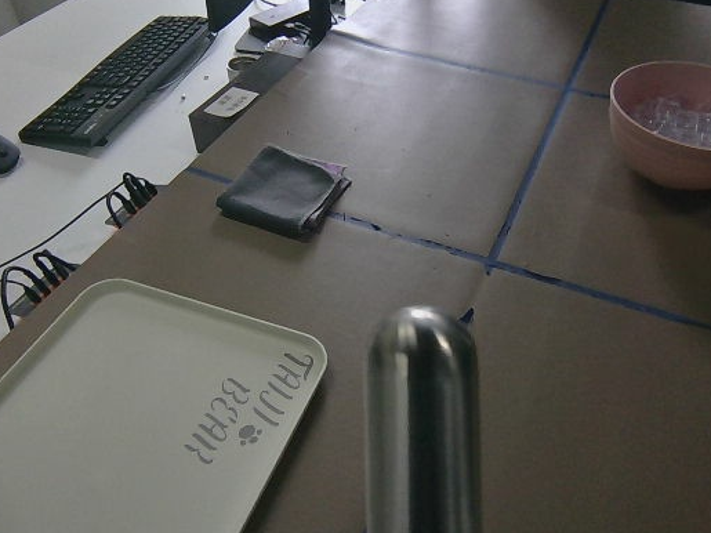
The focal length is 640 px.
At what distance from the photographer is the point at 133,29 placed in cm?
132.0

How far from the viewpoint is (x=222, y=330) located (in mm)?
631

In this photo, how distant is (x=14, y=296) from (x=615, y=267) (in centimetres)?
70.3

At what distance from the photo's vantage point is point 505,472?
0.52 m

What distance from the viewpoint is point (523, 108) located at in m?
0.90

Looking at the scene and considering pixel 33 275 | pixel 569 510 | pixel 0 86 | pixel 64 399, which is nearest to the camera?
pixel 569 510

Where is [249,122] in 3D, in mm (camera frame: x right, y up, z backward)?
(-146, 199, -891)

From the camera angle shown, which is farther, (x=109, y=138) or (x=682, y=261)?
(x=109, y=138)

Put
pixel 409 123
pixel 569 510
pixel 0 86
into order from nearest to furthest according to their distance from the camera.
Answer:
pixel 569 510, pixel 409 123, pixel 0 86

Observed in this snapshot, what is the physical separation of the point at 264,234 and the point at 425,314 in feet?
1.98

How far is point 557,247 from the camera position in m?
0.70

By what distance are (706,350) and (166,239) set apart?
57.1cm

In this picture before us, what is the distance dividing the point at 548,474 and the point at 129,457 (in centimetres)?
34.6

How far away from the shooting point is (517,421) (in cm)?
55.6

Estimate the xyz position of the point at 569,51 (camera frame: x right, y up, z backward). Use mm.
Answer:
(344, 345, -1017)

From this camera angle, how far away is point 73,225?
893 mm

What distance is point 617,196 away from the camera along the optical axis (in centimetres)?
76.3

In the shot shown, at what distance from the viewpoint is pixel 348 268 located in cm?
68.8

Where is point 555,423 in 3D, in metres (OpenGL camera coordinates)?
(0.174, -0.136, -0.554)

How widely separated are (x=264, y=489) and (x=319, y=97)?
1.961 feet

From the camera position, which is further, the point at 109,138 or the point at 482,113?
the point at 109,138

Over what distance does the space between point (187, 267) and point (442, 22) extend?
671 mm
